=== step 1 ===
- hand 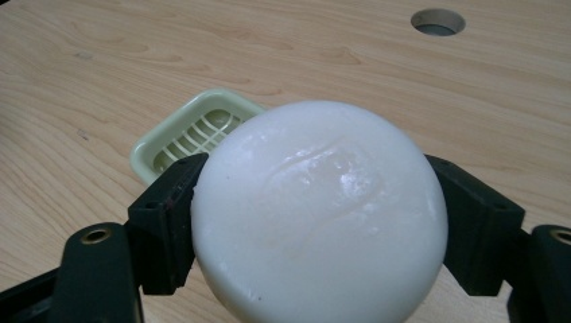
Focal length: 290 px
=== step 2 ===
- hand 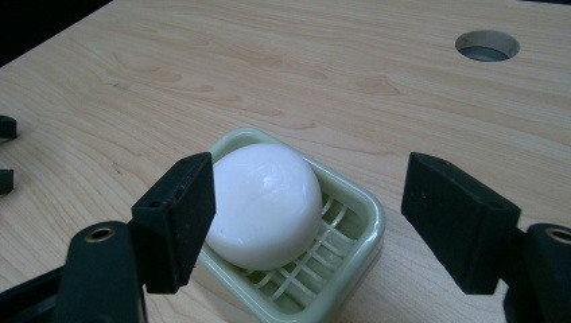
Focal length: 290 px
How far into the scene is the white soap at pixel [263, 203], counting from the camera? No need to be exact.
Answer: I'd say 14 centimeters.
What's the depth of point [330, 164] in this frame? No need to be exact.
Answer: Point [330, 164] sits about 21 centimeters away.
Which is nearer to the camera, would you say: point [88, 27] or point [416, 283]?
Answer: point [416, 283]
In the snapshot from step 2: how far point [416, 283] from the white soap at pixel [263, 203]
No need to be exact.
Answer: approx 9 centimeters
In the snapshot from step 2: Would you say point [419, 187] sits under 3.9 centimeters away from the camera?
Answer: No.
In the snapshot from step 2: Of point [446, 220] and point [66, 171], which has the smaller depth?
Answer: Point [446, 220].
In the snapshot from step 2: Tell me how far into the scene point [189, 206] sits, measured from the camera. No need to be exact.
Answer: Somewhere near 8 centimeters.
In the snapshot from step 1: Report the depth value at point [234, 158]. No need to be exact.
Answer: Roughly 8 centimeters from the viewpoint.
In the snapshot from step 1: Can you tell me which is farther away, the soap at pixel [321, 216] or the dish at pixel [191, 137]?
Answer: The dish, I'd say.
